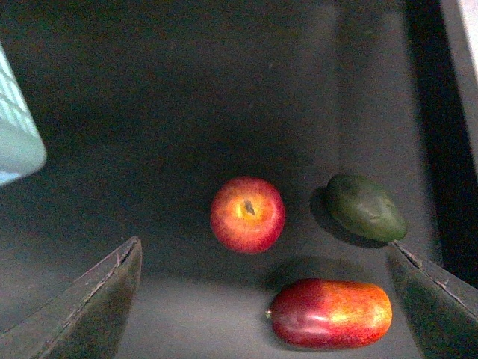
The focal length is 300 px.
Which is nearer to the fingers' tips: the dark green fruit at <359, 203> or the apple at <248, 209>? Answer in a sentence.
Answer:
Between the apple at <248, 209> and the dark green fruit at <359, 203>, the end-of-arm tool is nearest to the apple.
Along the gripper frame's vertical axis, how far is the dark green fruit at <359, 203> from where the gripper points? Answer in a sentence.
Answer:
The up/down move of the end effector in its own frame that lines it up with the dark green fruit at <359, 203> is 3.5 inches down.
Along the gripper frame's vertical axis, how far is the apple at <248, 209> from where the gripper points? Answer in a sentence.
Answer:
The up/down move of the end effector in its own frame that lines it up with the apple at <248, 209> is 3.1 inches down.
